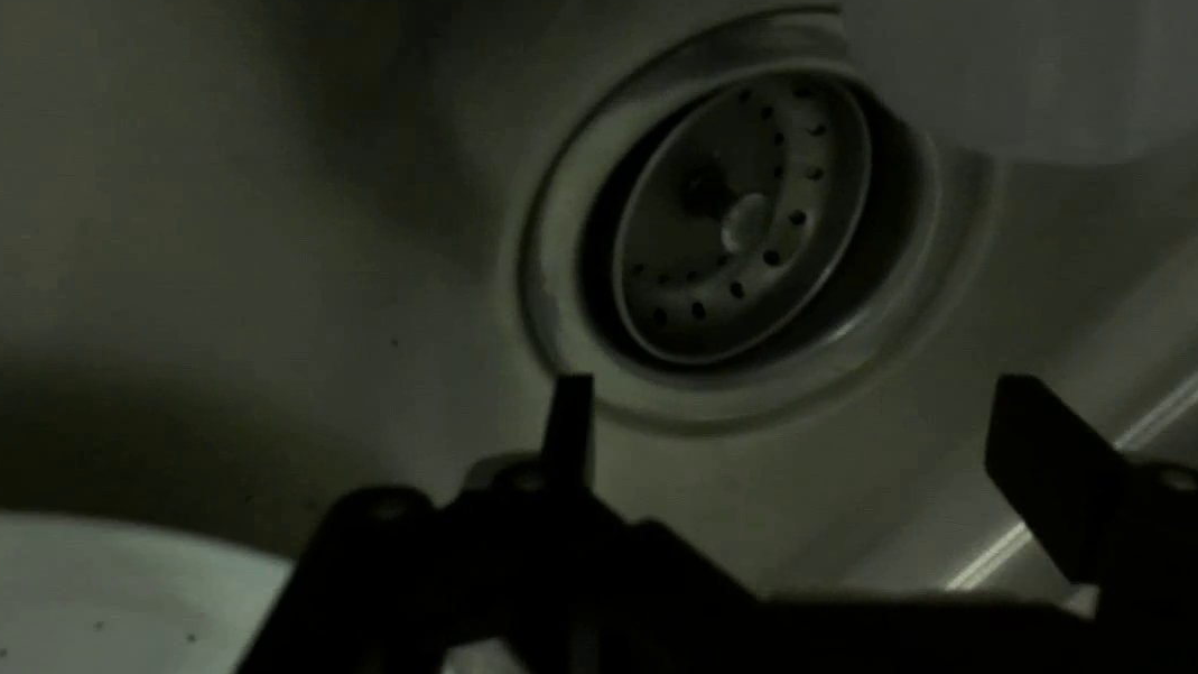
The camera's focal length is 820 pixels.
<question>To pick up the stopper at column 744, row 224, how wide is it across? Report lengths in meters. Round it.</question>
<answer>0.07</answer>
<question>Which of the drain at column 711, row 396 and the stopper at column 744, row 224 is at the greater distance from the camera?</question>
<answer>drain</answer>
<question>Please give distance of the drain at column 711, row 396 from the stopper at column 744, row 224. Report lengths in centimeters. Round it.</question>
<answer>5</answer>
